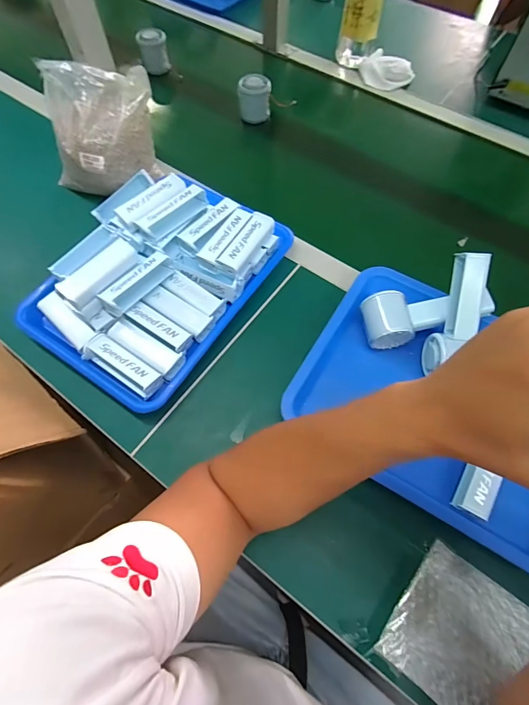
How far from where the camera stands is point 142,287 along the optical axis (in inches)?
19.58

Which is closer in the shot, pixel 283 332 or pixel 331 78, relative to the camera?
pixel 283 332

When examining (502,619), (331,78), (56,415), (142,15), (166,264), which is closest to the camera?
(502,619)

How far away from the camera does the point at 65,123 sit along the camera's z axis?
52.9 centimetres

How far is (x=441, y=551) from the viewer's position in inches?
15.35

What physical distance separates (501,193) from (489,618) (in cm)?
75.8

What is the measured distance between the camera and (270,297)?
0.53 meters

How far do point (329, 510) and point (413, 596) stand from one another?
0.11 meters

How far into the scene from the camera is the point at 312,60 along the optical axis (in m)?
0.82

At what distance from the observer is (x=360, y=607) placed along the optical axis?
37.1cm

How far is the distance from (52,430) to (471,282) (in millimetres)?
506

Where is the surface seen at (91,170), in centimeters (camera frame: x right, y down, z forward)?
(-25.3, -26.7, 54.3)

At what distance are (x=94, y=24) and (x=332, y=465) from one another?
0.63 meters

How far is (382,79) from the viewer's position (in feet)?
2.49

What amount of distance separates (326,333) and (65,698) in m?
0.39

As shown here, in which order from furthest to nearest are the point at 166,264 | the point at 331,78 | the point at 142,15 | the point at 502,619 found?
the point at 142,15 > the point at 331,78 > the point at 166,264 > the point at 502,619

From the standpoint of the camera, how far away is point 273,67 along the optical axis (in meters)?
0.88

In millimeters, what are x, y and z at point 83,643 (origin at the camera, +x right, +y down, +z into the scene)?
(-85, 137, 174)

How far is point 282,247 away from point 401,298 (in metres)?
0.18

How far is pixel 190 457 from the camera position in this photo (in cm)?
44.0

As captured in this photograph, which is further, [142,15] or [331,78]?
[142,15]

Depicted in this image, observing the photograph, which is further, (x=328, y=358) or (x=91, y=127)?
(x=91, y=127)

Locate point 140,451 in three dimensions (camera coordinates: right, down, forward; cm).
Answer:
(-14.7, 11.7, 44.0)
